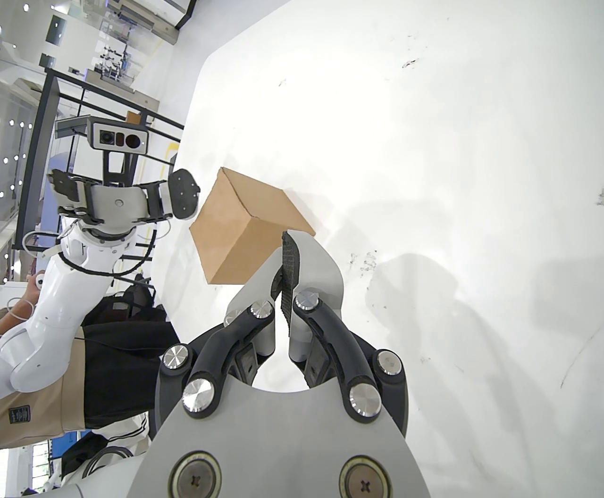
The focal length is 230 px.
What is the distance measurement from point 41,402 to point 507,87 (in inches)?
36.98

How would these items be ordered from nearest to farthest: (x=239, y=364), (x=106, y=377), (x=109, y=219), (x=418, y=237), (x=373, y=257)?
(x=239, y=364) → (x=418, y=237) → (x=373, y=257) → (x=109, y=219) → (x=106, y=377)

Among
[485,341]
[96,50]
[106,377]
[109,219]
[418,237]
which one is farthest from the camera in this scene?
[96,50]

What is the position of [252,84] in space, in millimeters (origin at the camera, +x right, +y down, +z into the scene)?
(-56, -263, 365)

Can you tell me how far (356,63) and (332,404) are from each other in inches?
11.12

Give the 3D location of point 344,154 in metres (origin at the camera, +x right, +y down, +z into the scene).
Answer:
(0.056, -0.086, 0.217)

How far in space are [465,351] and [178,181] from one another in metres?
0.31

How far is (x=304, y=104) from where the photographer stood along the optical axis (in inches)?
10.53

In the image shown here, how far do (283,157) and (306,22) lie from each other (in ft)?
0.62

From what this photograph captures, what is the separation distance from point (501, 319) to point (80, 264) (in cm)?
46.3

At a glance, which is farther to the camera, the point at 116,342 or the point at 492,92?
the point at 116,342

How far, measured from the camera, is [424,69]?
0.17 meters

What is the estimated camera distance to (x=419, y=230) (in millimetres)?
160

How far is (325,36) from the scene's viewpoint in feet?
0.83

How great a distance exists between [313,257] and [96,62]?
14.960ft

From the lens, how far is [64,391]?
52.6cm

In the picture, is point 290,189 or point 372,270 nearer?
point 372,270

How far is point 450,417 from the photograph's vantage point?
0.13 m

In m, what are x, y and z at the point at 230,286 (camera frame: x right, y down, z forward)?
(-0.086, 0.067, 0.340)

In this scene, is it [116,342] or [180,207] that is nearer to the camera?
[180,207]

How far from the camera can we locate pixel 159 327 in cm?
80.8

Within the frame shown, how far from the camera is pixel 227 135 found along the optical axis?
40.9 cm

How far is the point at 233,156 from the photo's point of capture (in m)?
0.38
